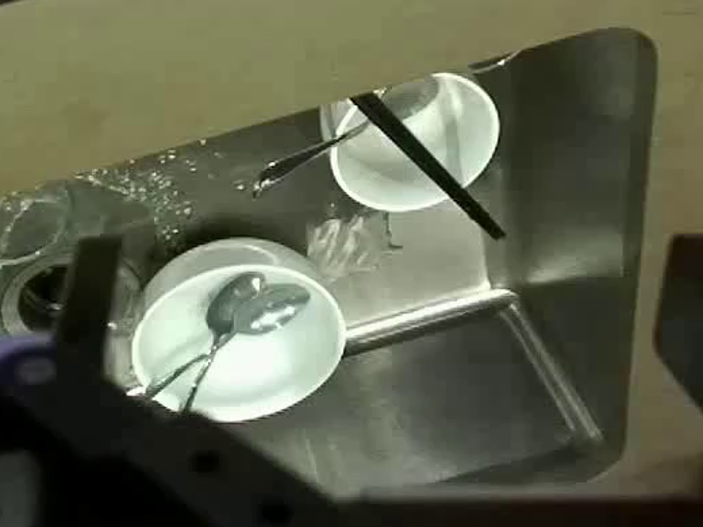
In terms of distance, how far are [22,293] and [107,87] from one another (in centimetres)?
37.3

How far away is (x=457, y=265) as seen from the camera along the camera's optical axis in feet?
2.855

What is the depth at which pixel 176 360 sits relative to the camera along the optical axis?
793 mm

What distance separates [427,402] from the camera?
850 mm

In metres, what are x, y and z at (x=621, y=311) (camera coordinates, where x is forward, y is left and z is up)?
(0.688, -0.174, -0.030)

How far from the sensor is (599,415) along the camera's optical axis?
79.7 centimetres

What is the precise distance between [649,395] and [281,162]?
304mm

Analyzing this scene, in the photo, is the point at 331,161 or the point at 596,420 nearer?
the point at 331,161

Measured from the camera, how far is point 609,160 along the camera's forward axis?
0.616 meters

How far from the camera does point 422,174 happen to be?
0.709 meters

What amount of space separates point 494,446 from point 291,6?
48.3 centimetres

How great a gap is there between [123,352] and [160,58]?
39.8 centimetres

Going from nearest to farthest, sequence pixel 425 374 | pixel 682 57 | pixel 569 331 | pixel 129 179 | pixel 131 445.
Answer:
1. pixel 131 445
2. pixel 682 57
3. pixel 129 179
4. pixel 569 331
5. pixel 425 374

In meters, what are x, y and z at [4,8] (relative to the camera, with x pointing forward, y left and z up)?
(0.391, 0.144, 0.106)

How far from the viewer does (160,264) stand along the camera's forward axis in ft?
2.538

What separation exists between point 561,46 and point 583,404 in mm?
316

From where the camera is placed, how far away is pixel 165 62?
1.419 feet

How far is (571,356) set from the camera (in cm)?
80.9

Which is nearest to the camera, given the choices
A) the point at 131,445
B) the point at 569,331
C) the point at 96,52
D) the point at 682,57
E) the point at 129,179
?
the point at 131,445

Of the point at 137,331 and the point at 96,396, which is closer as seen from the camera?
the point at 96,396

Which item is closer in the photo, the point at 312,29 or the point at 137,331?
the point at 312,29

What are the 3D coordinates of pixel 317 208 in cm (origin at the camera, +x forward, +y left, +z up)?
(78.2, 2.8, 4.3)

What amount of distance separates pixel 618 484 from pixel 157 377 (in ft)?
1.194
